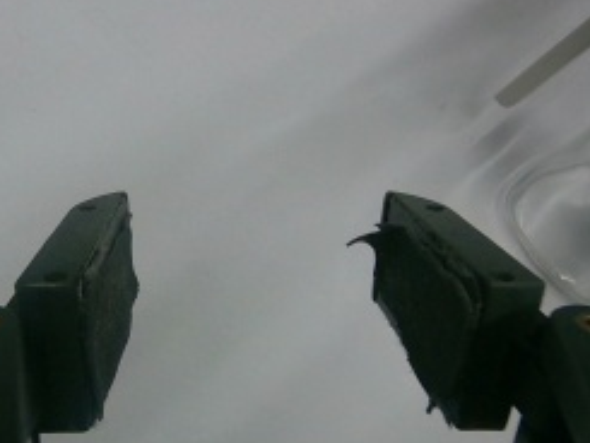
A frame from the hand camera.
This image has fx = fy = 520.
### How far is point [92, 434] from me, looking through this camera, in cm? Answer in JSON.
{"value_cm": 17.7}

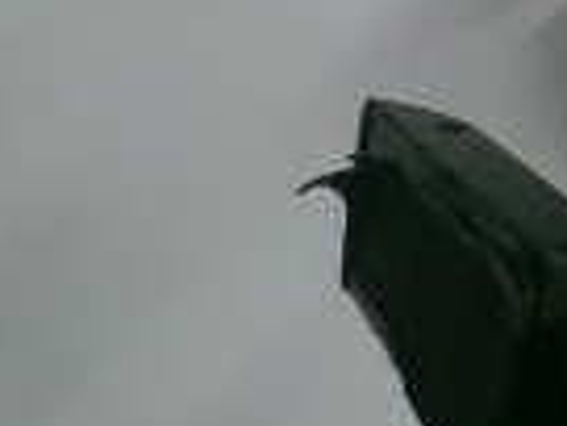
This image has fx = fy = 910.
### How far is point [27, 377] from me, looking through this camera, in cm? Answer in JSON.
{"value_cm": 19.9}

